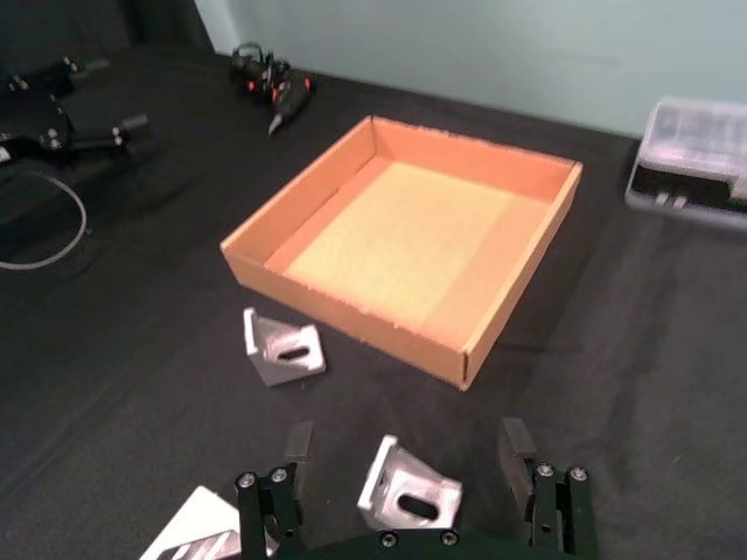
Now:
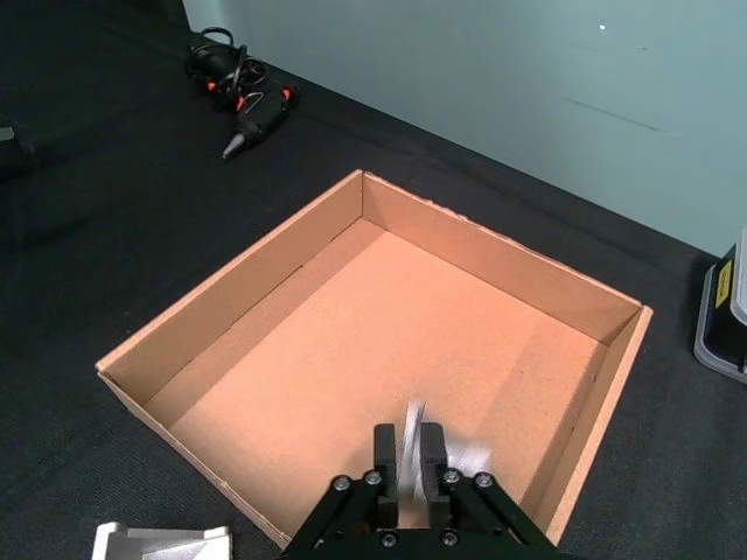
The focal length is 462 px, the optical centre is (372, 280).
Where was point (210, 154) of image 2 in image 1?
[259, 134]
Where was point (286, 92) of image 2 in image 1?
[307, 81]
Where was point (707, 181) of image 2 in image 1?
[667, 99]
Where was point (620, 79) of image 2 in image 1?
[577, 28]
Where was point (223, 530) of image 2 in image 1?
[312, 326]
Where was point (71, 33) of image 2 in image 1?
[135, 72]
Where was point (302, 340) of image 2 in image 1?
[345, 231]
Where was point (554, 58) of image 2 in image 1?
[521, 22]
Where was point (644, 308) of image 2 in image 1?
[574, 167]
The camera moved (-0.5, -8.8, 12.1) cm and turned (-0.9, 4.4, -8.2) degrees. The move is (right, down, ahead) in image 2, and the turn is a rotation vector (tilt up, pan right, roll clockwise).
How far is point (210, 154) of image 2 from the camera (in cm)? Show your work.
Match in image 1: (259, 134)
Lens distortion: small
Corrected for the turn = (259, 134) rotated by (0.9, -4.4, 8.2) degrees = (243, 105)
Parallax in y = 105 - 154 = -49 px
Pixels from centre = 105 - 280 = -175 px
Depth = (focal length * move down - pixels from centre * move ahead) / parallax = (462 * (-8.8) - (-175) * 12.1) / (-49) = (-4065.6 - (-2117.5)) / (-49) = -1948.1 / (-49) = 39.8 cm
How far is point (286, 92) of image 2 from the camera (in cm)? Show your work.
Match in image 1: (307, 81)
Lens distortion: small
Corrected for the turn = (307, 81) rotated by (0.9, -4.4, 8.2) degrees = (300, 60)
Parallax in y = 60 - 92 = -32 px
Pixels from centre = 60 - 280 = -220 px
Depth = (focal length * move down - pixels from centre * move ahead) / parallax = (462 * (-8.8) - (-220) * 12.1) / (-32) = (-4065.6 - (-2662)) / (-32) = -1403.6 / (-32) = 43.9 cm
